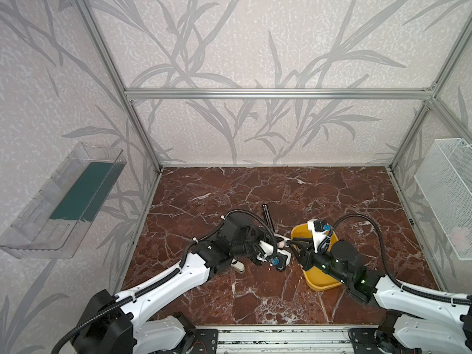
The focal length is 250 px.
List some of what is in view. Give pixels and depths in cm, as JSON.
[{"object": "aluminium base rail", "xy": [197, 341], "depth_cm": 74.7}, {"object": "pink object in basket", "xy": [459, 234], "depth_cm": 75.0}, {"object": "white wire mesh basket", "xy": [470, 219], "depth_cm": 79.9}]
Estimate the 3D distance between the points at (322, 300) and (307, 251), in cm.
26.2
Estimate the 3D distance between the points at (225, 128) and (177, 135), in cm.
22.7
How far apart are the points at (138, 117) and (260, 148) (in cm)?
54.4
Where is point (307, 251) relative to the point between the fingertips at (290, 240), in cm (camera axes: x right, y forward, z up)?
3.7, -10.1, -1.0
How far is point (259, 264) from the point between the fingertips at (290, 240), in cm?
14.7
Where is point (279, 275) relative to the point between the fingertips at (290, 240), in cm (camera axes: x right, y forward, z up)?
-2.8, 10.6, -14.9
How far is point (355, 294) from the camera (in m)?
0.612
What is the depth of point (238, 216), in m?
0.609
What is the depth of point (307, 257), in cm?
68.9
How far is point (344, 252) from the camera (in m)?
0.613
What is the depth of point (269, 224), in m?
1.000
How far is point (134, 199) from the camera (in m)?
1.080
